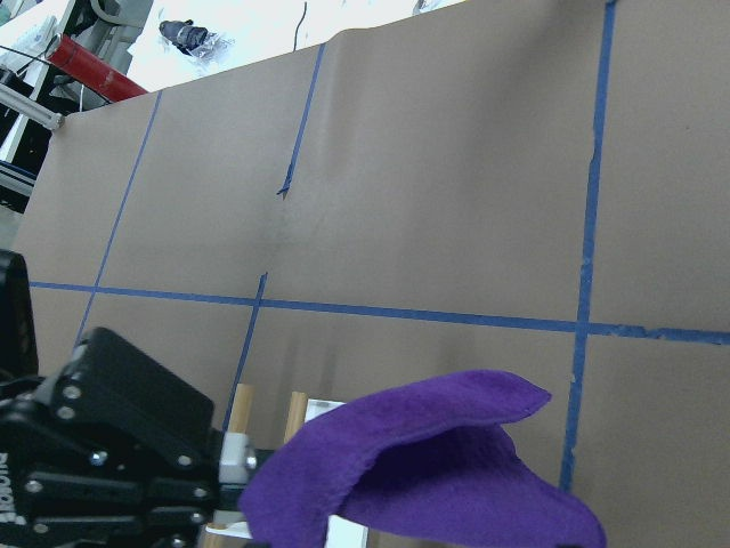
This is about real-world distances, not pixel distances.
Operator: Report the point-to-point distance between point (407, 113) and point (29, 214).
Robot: about 965 mm
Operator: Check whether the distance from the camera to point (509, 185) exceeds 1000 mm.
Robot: nope
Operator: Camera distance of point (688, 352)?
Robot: about 411 mm
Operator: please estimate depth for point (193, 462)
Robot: about 224 mm
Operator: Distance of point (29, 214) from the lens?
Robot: about 1178 mm
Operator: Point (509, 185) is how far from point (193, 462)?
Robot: about 424 mm
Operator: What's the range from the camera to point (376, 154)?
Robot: about 658 mm
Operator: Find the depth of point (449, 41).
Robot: about 651 mm
